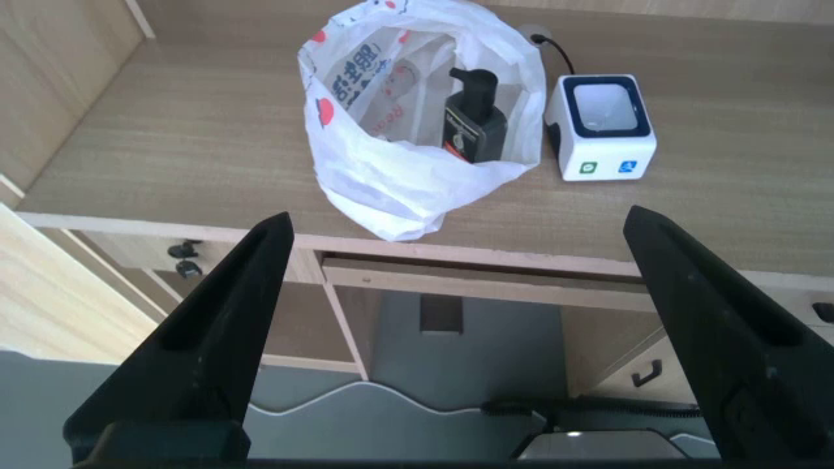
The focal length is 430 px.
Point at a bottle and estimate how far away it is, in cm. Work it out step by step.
Pixel: (473, 119)
Edges: (472, 162), (479, 70)
Apparent span = sqrt((479 - 472)**2 + (162 - 70)**2) = 92 px
Physical span ~ 8.8 cm
Depth = focal length * physical span / apparent span = 430 * 8.8 / 92 = 41.1 cm
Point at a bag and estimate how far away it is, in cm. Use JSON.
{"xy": [378, 60], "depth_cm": 55.1}
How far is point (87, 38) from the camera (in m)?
0.536
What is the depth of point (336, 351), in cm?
99.6
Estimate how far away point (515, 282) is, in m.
0.540
